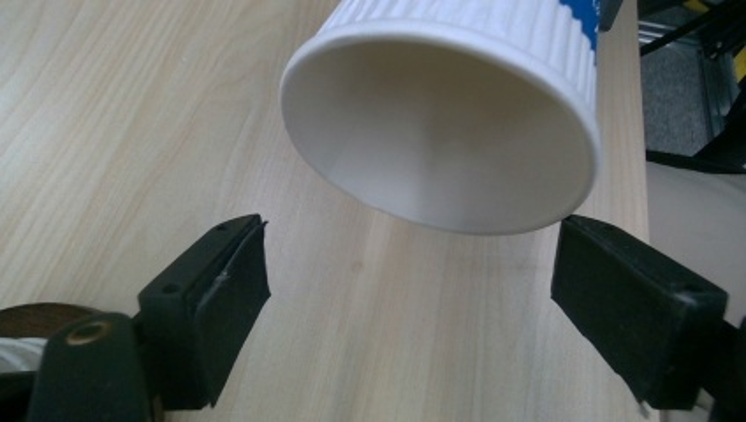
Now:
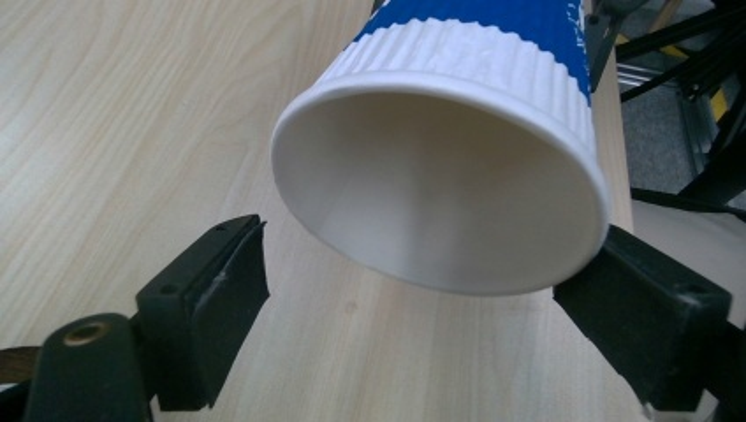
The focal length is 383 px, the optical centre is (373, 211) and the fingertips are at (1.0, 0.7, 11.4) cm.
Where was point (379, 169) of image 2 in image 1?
[385, 119]
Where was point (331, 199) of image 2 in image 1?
[340, 147]
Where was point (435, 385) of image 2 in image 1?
[441, 342]
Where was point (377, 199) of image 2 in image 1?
[383, 151]
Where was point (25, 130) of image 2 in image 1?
[24, 89]
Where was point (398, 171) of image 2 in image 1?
[405, 121]
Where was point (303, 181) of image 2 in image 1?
[313, 129]
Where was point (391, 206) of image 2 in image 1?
[399, 155]
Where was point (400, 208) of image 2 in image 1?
[407, 160]
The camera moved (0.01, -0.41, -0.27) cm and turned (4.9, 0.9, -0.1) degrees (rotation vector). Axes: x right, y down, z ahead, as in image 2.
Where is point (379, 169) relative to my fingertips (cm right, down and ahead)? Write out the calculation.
In image 1: (385, 119)
Lens distortion: small
Corrected for the turn = (385, 119) rotated by (-4.9, -0.9, 0.1) degrees = (379, 153)
Disparity in y = 153 − 169 = -16 px
Pixels from centre = 153 − 211 = -58 px
Depth = (focal length × move down − pixels from centre × move ahead) / disparity = (383 × (-0.41) − (-58) × (-0.27)) / (-16) = (-157.03 − 15.66) / (-16) = -172.69 / (-16) = 10.8 cm
Right of the camera = (x − centre x) × depth / focal length = (379 − 373) × 10.8 / 383 = 0.2 cm
Down from the camera = (y − centre y) × depth / focal length = (169 − 211) × 10.8 / 383 = -1.2 cm
Offset = (right, down, depth) − fingertips = (0.2, -1.2, 10.8) − (1.0, 0.7, 11.4) = (-0.8, -1.9, -0.6) cm
Between the fingers? no
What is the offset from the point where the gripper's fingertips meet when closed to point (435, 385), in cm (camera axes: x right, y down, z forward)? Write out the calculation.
In image 1: (441, 342)
Lens distortion: small
Corrected for the turn = (441, 342) rotated by (-4.9, -0.9, 0.1) degrees = (437, 379)
Disparity in y = 379 − 385 = -6 px, too small to triangulate
Depth ≈ 17.7 cm
Right of the camera = (x − centre x) × depth / focal length = (435 − 373) × 17.7 / 383 = 2.9 cm
Down from the camera = (y − centre y) × depth / focal length = (385 − 211) × 17.7 / 383 = 8.0 cm
Offset = (right, down, depth) − fingertips = (2.9, 8.0, 17.7) − (1.0, 0.7, 11.4) = (1.9, 7.3, 6.3) cm
Between the fingers? no
